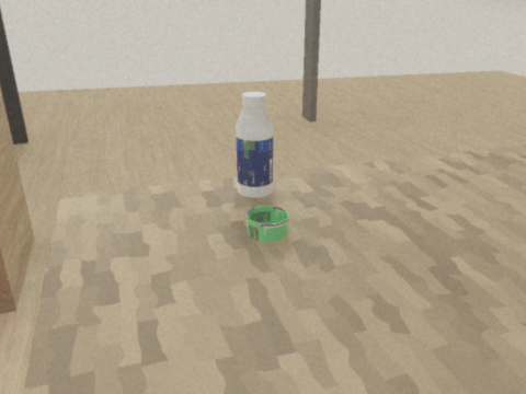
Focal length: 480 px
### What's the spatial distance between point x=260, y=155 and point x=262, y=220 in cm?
Approx. 9.6 cm.

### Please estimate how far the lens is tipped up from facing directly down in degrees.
Approx. 66 deg.

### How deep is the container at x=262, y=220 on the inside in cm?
Approx. 2.0 cm.

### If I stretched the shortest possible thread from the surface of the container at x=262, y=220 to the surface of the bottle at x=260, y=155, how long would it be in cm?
Approx. 7.5 cm.

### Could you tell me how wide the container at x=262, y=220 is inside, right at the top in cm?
Approx. 4.5 cm.

